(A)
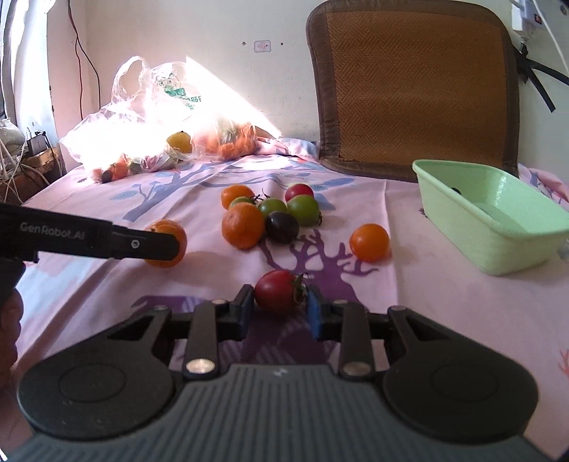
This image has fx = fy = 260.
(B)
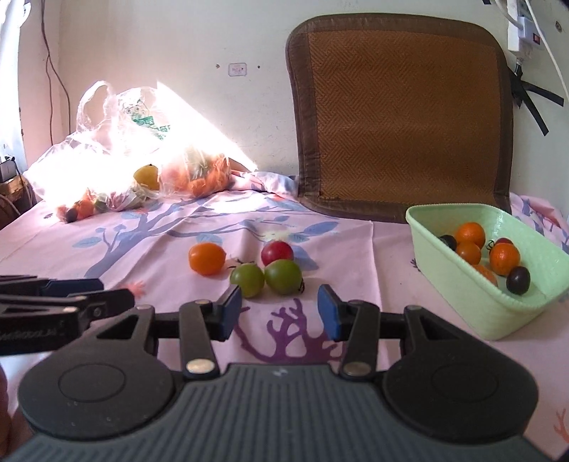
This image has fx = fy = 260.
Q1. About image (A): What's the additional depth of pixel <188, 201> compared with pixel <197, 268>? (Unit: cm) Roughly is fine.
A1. Something like 10 centimeters.

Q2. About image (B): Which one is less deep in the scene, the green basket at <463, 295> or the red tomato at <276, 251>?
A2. Should be the green basket.

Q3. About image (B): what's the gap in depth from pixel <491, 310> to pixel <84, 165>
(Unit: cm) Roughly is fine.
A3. That's about 24 centimeters.

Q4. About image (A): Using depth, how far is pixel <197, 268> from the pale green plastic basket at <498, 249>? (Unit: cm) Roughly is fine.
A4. Just about 24 centimeters.

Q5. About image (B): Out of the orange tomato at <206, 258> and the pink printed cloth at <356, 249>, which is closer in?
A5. I'd say the orange tomato.

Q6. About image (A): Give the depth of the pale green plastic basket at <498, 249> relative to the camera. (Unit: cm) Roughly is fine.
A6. 15 centimeters, roughly.

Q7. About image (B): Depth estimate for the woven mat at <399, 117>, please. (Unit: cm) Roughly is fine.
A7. 35 centimeters or so.

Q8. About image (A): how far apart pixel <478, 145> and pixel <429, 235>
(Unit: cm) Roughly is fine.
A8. Best guess: 28 centimeters.

